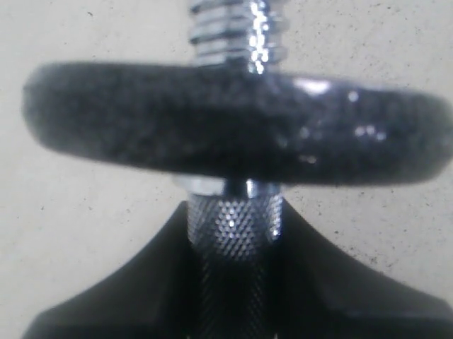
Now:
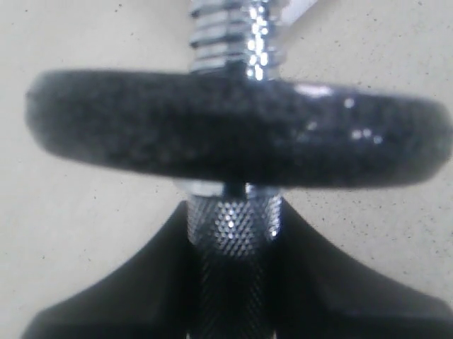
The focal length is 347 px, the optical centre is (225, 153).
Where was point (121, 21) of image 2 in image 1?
out of view
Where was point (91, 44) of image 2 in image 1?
out of view
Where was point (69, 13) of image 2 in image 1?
out of view
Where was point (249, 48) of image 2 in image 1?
moved
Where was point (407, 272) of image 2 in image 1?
[429, 204]
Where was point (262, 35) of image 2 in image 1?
moved
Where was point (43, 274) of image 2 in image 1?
[43, 224]
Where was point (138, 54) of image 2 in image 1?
out of view
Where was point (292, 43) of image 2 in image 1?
out of view
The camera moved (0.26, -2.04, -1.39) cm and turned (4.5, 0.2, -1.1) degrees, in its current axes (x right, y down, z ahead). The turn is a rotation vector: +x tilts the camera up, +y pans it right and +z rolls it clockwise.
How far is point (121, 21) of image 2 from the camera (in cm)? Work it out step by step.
In image 1: out of view, so can't triangulate
Depth by eye ≈ 28.7 cm
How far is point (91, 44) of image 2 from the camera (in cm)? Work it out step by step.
In image 1: out of view, so can't triangulate
Depth by eye ≈ 29.2 cm
